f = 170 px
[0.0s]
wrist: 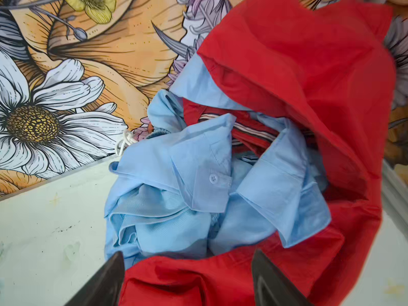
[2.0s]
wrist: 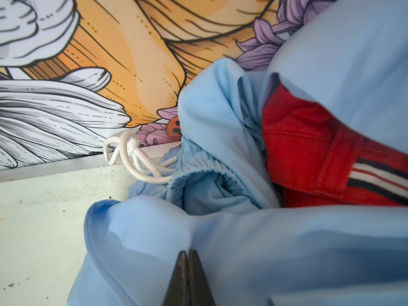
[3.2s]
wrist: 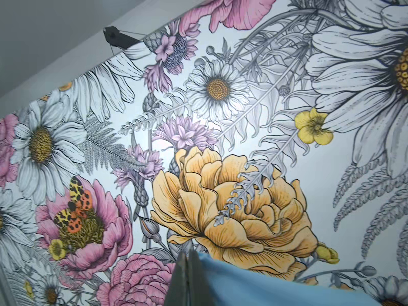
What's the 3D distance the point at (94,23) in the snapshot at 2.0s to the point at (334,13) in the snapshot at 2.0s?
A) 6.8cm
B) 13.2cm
B
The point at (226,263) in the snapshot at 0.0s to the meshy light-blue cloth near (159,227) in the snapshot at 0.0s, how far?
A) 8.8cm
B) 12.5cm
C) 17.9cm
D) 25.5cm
A
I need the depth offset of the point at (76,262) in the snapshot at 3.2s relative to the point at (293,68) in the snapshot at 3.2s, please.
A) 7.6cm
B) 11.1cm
B
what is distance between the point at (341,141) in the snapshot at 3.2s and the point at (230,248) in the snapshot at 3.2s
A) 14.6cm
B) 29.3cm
B
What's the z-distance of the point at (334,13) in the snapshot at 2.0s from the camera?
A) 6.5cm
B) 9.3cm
B
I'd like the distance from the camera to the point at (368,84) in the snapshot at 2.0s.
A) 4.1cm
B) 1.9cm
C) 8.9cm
C
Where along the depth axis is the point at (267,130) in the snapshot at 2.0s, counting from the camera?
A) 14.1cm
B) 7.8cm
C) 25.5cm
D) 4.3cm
A
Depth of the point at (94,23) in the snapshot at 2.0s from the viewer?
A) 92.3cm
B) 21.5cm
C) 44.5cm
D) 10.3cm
D
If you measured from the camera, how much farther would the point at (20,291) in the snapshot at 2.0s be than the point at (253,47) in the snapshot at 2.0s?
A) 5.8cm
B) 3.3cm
B
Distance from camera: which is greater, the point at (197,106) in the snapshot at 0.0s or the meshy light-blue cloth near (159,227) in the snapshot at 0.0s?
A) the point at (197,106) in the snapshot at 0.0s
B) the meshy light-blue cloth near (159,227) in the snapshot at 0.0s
A
